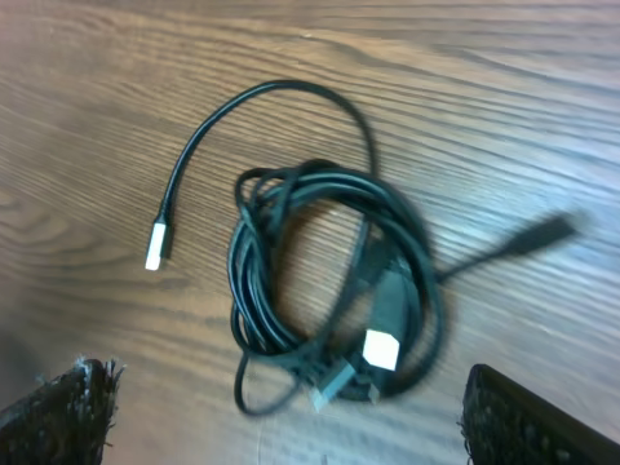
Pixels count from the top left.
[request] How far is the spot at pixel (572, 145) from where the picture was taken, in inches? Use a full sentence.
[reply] The spot at pixel (572, 145) lies at roughly 7.4 inches from the camera.
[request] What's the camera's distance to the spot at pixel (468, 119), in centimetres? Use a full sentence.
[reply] The camera is separated from the spot at pixel (468, 119) by 20.5 centimetres.
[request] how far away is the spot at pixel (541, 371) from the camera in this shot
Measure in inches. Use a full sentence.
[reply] In camera coordinates, the spot at pixel (541, 371) has a depth of 7.3 inches.
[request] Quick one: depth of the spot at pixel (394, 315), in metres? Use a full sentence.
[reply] The spot at pixel (394, 315) appears at a camera distance of 0.187 metres.
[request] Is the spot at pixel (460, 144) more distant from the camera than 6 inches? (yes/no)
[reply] Yes
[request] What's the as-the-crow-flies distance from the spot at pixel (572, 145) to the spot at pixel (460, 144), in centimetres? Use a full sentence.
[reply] The actual distance between the spot at pixel (572, 145) and the spot at pixel (460, 144) is close to 4.7 centimetres.
